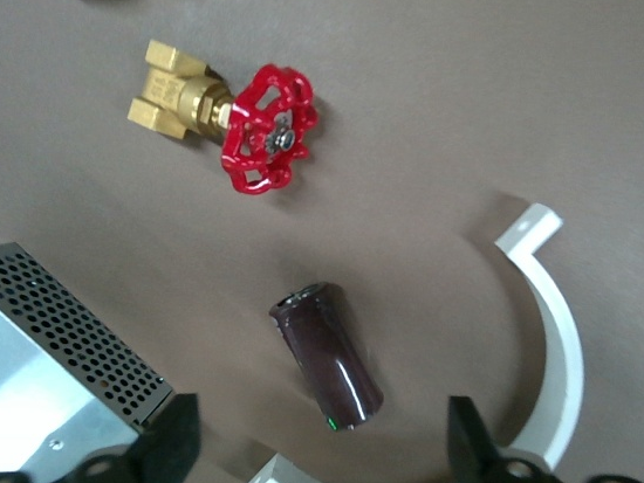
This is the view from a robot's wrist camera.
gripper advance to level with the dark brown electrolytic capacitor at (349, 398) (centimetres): 3.7
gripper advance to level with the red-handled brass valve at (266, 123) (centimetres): 0.6
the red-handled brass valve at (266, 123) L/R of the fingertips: left
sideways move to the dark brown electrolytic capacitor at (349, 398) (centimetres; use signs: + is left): -0.9
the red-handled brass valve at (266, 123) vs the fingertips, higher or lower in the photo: higher
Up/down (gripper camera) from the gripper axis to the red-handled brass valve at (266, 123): up
